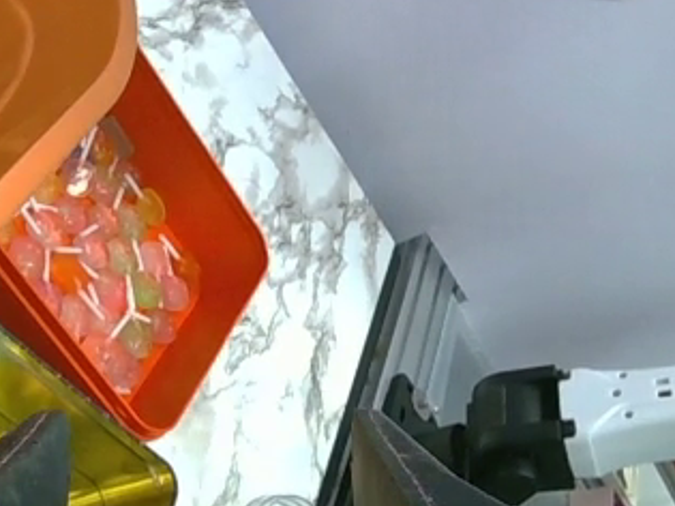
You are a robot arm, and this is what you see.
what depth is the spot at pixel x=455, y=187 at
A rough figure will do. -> The spot at pixel x=455, y=187 sits about 86 cm away.
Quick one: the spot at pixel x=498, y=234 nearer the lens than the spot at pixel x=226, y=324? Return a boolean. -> false
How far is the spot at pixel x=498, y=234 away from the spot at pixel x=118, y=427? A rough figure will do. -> Best guess: 59 cm.
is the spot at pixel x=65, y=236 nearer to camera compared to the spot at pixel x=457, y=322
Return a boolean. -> true
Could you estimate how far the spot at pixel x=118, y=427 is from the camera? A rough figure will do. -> Around 36 cm.
